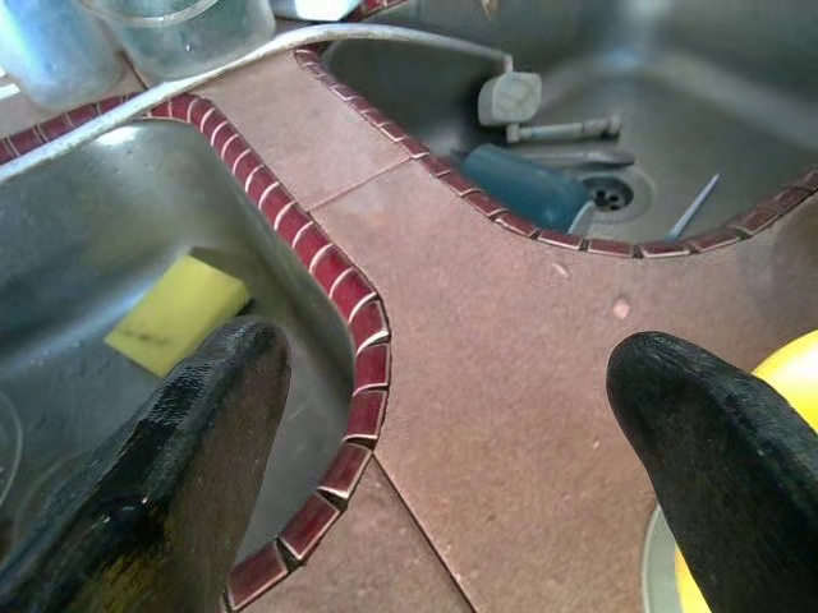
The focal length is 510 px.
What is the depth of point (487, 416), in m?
0.176
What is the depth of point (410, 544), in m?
0.156
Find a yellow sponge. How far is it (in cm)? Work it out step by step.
Pixel: (194, 296)
Endpoints: (133, 360), (220, 272)
Span in pixels = √((220 - 133)² + (360 - 272)²) = 124 px
Physical span ≈ 9.2 cm
Depth = focal length × physical span / span in pixels = 510 × 9.2 / 124 = 37.8 cm
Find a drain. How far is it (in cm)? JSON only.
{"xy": [611, 194], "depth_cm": 46.8}
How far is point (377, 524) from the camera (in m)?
0.161
